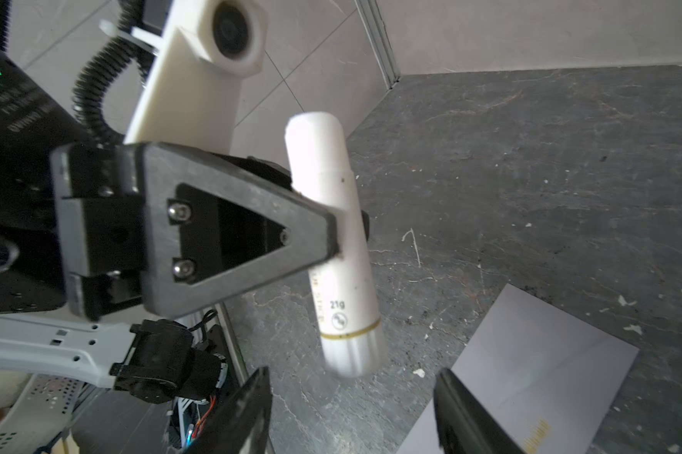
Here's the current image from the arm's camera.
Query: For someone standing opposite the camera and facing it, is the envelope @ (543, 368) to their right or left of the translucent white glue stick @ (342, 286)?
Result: left
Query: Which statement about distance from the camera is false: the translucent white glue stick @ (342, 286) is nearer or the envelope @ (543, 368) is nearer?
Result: the envelope is nearer
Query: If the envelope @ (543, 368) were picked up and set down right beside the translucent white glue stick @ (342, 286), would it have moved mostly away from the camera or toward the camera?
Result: toward the camera
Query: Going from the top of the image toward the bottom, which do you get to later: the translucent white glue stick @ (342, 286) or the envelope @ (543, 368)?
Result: the envelope
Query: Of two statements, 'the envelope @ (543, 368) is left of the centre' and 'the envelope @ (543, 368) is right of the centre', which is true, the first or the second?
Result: the second
